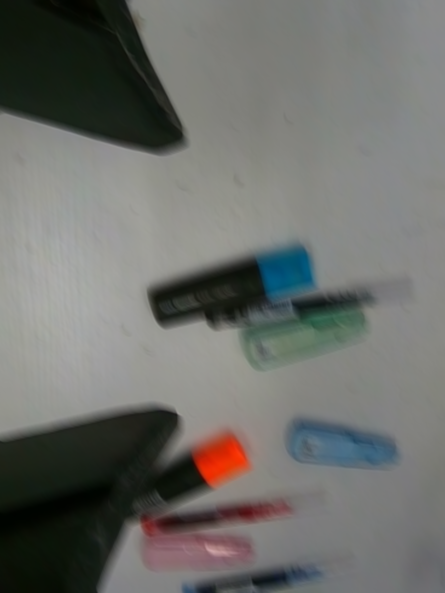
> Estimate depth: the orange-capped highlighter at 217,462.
about 13.2 inches
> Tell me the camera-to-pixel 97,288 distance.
about 12.1 inches
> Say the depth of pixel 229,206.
about 11.8 inches
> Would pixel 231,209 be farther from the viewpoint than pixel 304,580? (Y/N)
N
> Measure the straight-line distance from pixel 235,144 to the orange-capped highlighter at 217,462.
about 8.5 inches
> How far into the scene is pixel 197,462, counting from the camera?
about 13.2 inches
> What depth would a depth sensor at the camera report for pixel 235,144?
about 11.3 inches
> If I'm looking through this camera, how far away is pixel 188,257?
about 12.0 inches
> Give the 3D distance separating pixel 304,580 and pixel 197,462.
about 6.0 inches
